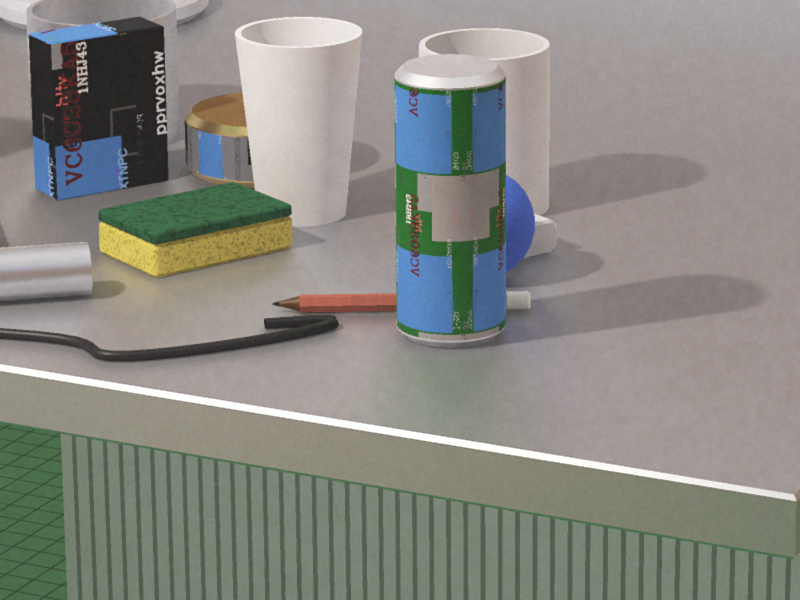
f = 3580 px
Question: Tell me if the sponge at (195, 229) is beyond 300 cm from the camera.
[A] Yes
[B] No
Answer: B

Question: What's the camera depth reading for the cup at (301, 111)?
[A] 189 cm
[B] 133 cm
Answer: A

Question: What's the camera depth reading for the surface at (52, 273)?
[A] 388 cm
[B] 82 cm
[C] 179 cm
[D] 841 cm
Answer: C

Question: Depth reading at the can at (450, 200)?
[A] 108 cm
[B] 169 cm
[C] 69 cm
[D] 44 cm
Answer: B

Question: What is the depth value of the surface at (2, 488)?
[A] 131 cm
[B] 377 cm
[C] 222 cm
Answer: B

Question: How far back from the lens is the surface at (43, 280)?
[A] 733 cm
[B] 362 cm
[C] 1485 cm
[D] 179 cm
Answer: D

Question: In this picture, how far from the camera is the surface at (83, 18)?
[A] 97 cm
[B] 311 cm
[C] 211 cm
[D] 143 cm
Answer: C

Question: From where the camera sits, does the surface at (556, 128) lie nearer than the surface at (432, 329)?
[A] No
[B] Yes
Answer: A

